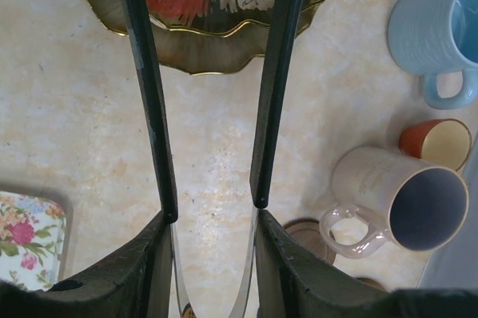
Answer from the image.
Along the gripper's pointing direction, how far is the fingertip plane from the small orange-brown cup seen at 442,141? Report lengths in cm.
18.5 centimeters from the fingertips.

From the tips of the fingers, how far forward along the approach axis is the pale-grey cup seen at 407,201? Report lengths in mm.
I'd say 134 millimeters.

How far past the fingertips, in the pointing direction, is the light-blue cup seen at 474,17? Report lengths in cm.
Estimated 27.9 centimeters.

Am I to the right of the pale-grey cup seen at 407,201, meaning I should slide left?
nope

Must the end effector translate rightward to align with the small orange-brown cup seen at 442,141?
yep

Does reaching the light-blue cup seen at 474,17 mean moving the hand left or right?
Looks like right.

